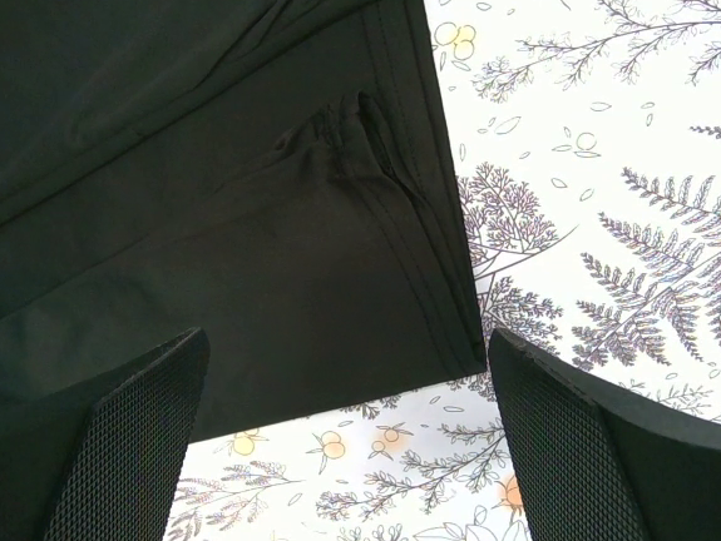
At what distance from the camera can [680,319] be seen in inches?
8.19

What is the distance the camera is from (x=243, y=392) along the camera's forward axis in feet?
0.800

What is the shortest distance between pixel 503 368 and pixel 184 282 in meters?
0.162

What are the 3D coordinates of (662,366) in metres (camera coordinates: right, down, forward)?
(0.131, 0.041, 0.213)

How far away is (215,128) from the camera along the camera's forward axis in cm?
22.2

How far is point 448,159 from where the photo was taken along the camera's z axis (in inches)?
8.27

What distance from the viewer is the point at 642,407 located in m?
0.089

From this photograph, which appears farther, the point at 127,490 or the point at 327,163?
the point at 327,163

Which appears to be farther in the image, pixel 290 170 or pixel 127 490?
pixel 290 170

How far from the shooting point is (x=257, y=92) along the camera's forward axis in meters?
0.217

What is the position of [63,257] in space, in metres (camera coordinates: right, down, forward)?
(-0.151, -0.007, 0.245)

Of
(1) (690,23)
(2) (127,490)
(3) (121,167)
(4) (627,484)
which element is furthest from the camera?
(3) (121,167)

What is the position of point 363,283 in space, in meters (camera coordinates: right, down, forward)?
(0.001, 0.006, 0.225)

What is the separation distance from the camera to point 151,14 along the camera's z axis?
0.712 feet

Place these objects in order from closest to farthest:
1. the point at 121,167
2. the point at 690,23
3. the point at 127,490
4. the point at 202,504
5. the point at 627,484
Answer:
the point at 627,484 < the point at 127,490 < the point at 690,23 < the point at 121,167 < the point at 202,504

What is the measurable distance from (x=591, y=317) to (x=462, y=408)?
70mm

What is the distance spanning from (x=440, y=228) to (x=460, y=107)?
0.051 meters

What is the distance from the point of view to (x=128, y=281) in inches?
9.53

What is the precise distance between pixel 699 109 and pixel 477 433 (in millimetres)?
164

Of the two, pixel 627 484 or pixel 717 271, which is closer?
pixel 627 484

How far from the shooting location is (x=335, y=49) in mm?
209

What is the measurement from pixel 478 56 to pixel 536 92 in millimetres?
27

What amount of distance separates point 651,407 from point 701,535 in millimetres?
32
